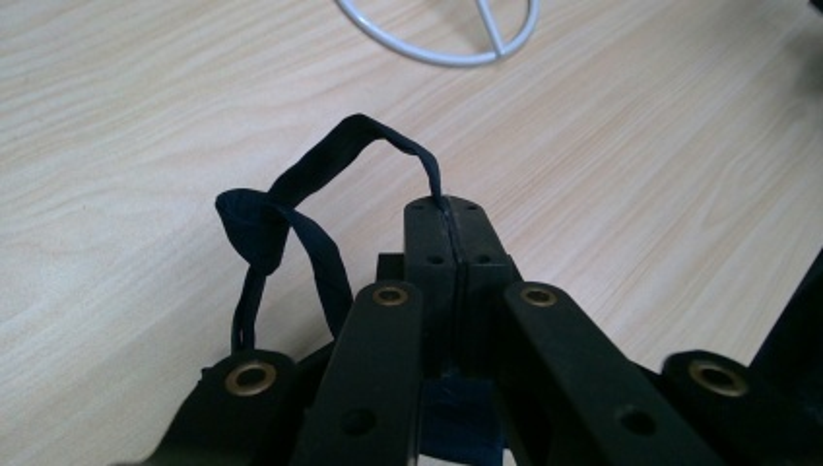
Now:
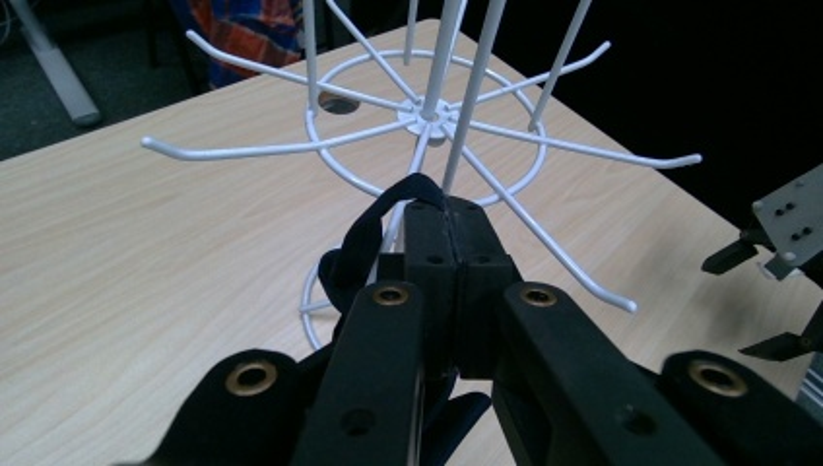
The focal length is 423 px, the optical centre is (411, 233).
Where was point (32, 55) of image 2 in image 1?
out of view
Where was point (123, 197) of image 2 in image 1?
out of view
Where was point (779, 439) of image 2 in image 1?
on the gripper
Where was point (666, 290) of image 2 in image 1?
[759, 33]
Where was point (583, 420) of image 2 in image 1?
on the gripper
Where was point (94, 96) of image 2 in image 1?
out of view
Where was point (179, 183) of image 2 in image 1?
out of view
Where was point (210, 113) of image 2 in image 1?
out of view
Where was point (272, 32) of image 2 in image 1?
out of view
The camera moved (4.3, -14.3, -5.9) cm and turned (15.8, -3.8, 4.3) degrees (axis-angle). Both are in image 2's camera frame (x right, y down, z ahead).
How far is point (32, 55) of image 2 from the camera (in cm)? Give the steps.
Same point in image 1: out of view, so can't triangulate
Depth by eye ≈ 124.8 cm
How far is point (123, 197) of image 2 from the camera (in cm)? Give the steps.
Same point in image 1: out of view, so can't triangulate
Depth by eye ≈ 36.7 cm
